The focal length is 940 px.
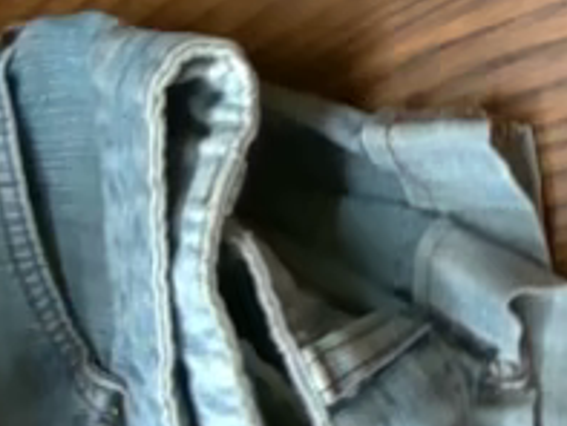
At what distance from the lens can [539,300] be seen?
0.223 metres

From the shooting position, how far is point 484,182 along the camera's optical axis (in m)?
0.219

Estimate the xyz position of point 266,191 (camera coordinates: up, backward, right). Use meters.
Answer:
(0.006, -0.257, -0.004)

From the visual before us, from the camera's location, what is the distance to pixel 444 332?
0.232m

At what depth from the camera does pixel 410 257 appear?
0.236m

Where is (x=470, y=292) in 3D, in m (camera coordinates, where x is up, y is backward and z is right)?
(-0.019, -0.222, 0.045)

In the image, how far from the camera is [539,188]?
0.731 ft

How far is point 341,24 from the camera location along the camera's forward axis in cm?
24.4

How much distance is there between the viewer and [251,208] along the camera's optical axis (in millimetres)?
260

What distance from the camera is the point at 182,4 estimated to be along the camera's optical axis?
0.885 ft

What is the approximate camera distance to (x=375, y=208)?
9.49 inches
